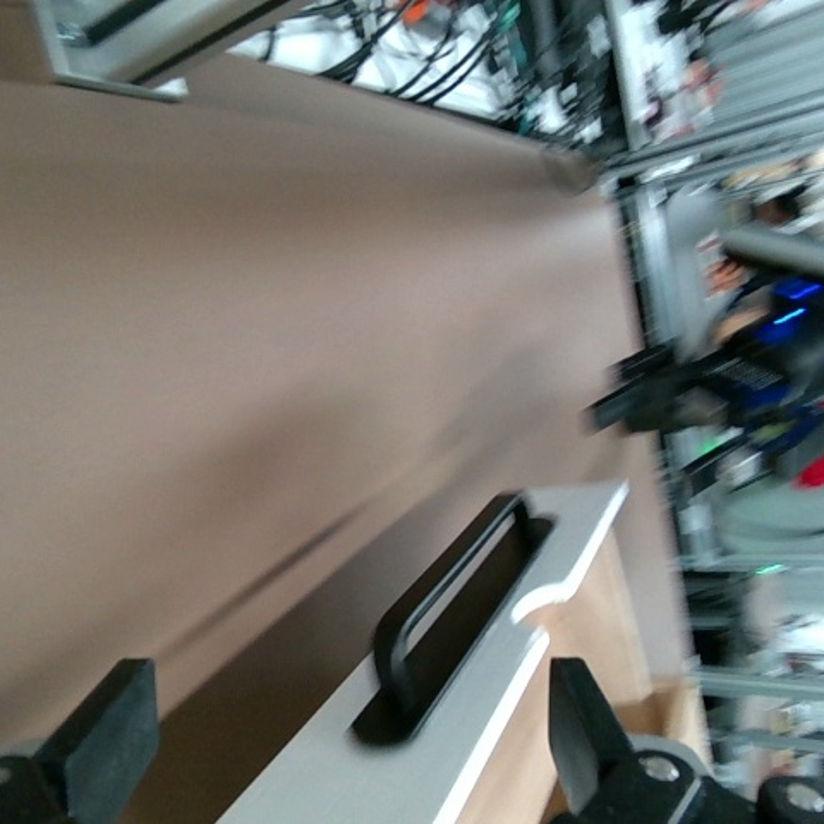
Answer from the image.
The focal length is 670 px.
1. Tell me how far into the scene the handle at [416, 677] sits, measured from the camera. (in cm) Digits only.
25.1
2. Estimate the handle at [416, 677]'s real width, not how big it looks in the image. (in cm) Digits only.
3.5
